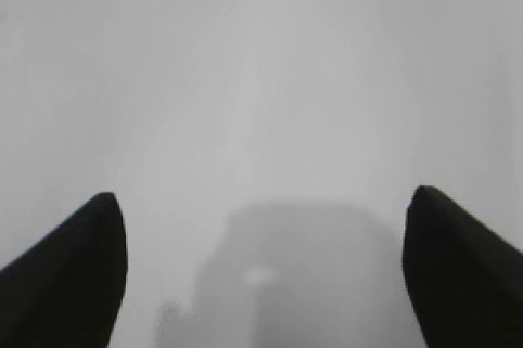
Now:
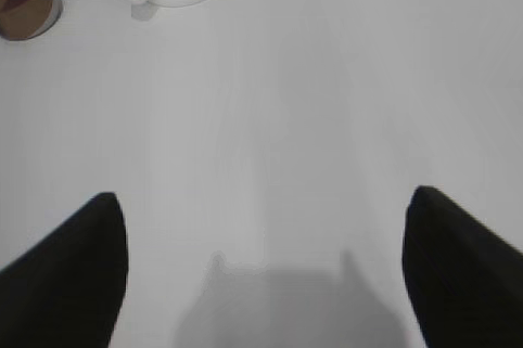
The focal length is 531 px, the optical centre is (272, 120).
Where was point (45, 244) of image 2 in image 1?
on the gripper
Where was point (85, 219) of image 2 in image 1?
on the gripper
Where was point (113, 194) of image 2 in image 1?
on the gripper
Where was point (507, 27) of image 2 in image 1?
out of view
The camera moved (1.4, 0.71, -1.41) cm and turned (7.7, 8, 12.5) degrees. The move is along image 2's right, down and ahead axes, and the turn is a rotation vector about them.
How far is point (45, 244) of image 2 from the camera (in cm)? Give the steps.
In image 1: it moves with the camera, so can't triangulate
Depth by eye ≈ 9.5 cm
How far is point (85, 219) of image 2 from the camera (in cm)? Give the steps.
In image 1: it moves with the camera, so can't triangulate
Depth by eye ≈ 10.2 cm
